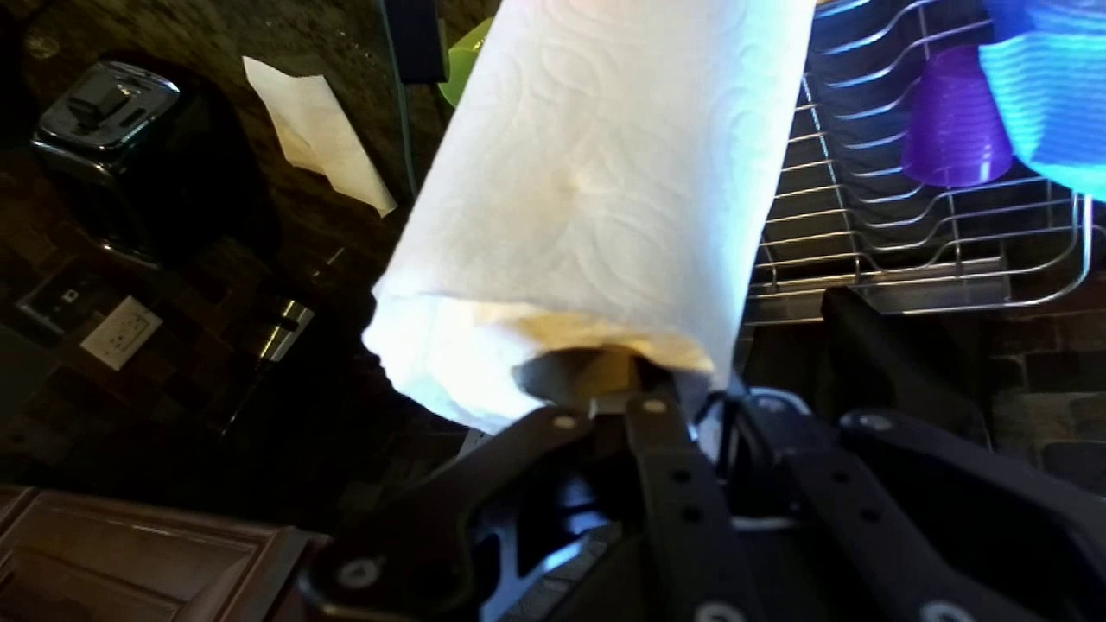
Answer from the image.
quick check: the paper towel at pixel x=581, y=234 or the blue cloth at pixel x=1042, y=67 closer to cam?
the paper towel
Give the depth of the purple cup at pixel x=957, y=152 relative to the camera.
roughly 46.4 cm
